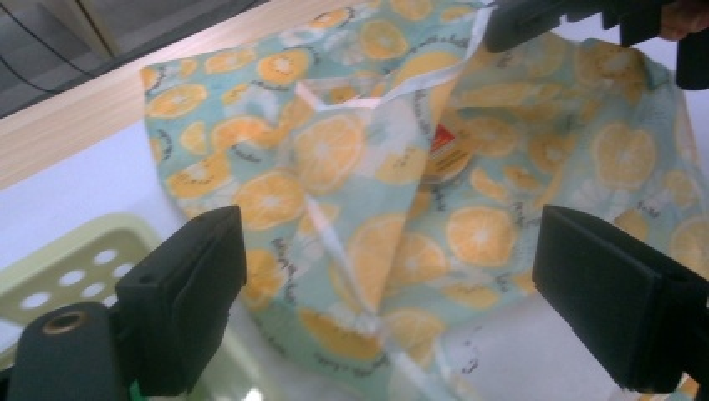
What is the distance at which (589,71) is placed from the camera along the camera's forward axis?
252mm

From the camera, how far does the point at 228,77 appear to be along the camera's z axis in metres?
0.322

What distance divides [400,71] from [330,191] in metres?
0.081

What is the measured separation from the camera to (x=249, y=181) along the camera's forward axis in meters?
0.263

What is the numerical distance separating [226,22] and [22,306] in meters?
0.353

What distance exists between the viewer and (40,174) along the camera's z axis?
0.881 feet

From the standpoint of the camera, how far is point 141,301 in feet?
0.188

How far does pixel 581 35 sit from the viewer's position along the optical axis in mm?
386

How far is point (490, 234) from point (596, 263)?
18.9cm

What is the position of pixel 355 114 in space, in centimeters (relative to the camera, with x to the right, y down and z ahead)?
(0.0, -4.8, 20.4)

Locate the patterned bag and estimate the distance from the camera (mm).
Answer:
(402,167), 184 mm

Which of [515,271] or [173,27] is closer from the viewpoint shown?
[515,271]

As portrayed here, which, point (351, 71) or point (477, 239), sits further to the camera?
point (351, 71)

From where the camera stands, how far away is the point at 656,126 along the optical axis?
10.30 inches

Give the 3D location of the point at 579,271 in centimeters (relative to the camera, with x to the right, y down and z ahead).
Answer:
(5.0, 1.6, 8.0)

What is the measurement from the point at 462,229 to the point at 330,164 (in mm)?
116

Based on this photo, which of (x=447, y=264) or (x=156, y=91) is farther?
(x=156, y=91)

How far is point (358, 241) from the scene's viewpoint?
0.177m
